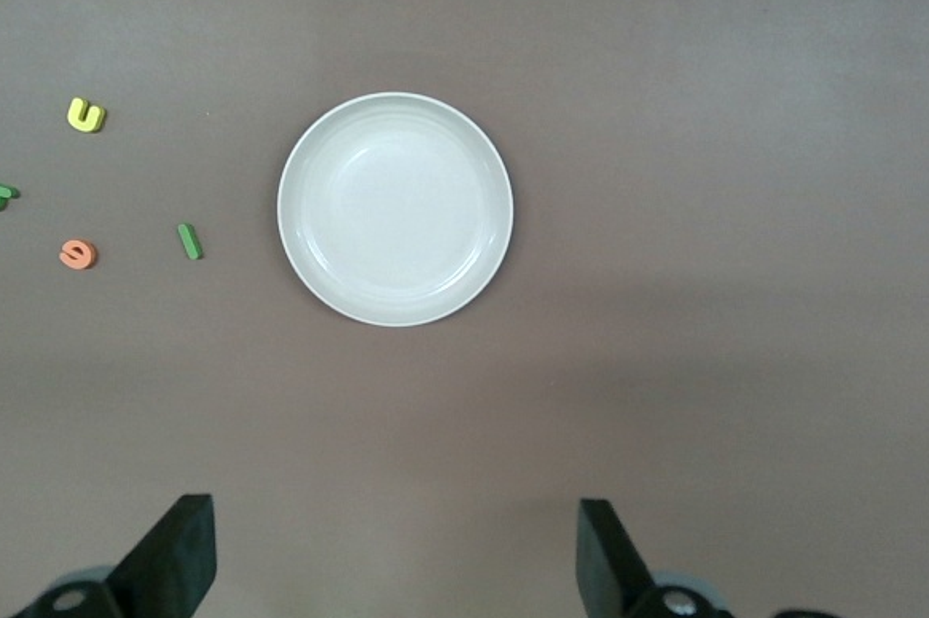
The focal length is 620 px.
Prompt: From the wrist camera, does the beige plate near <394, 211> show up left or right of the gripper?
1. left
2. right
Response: 1

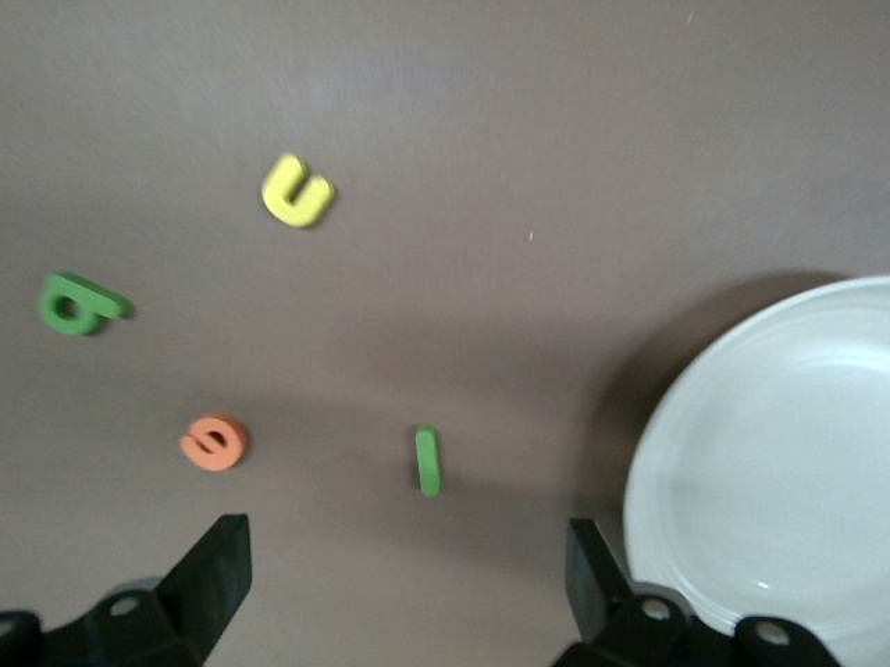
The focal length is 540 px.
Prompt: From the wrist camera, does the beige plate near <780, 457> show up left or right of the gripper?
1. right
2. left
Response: 1

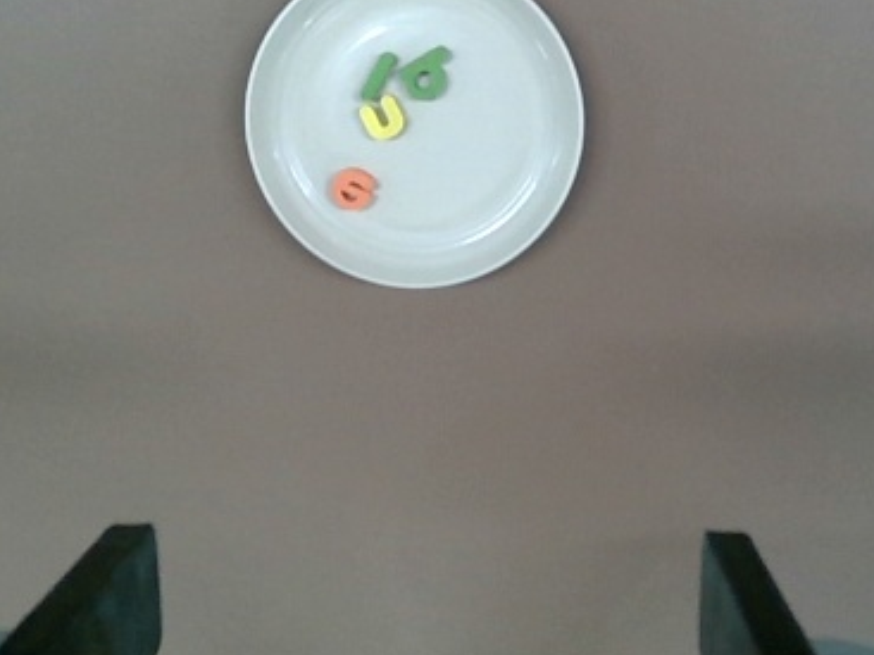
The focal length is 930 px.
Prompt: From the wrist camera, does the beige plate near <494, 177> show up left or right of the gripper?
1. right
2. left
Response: 1

